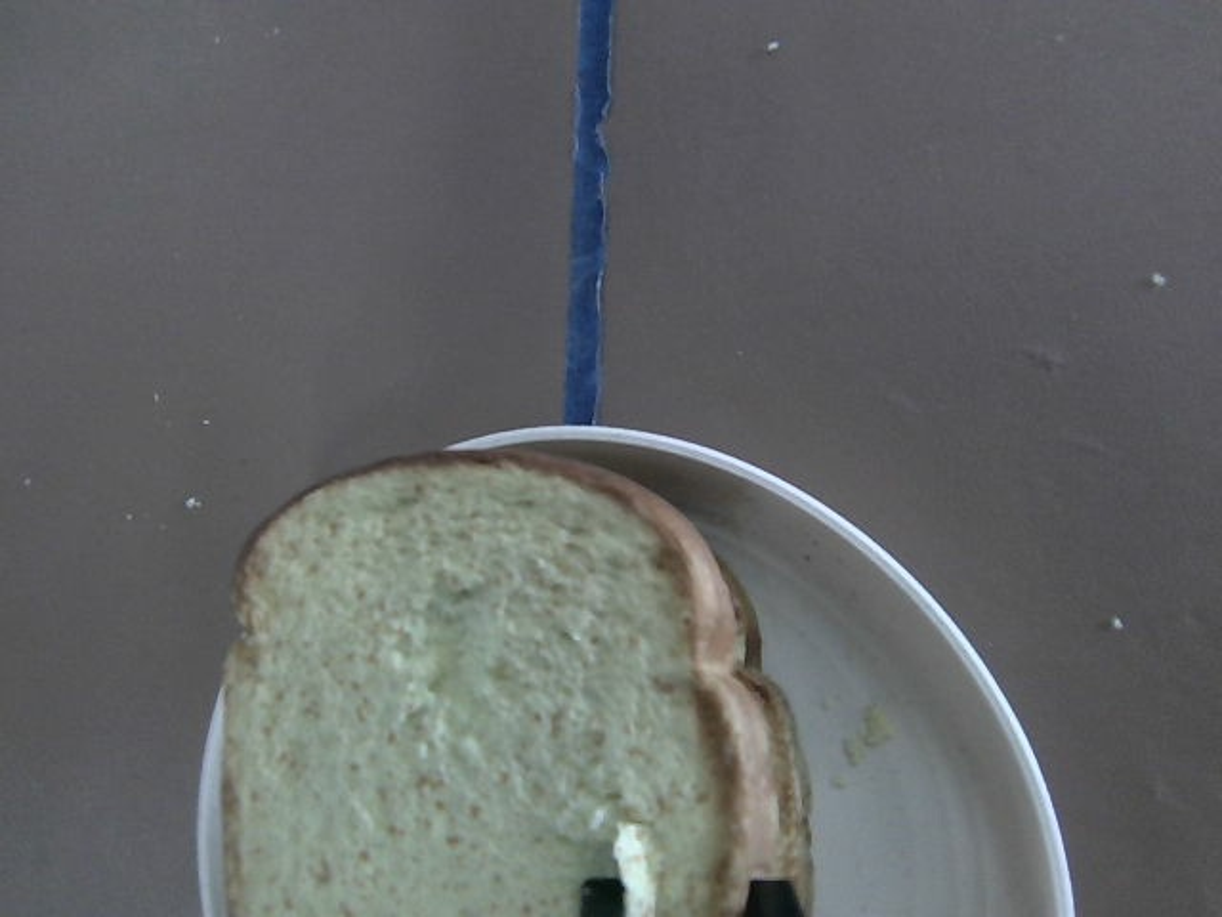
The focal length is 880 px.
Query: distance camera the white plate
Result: 19.3 cm.
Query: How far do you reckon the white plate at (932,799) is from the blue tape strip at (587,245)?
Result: 15.4 cm.
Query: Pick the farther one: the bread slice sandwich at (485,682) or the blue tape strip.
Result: The blue tape strip.
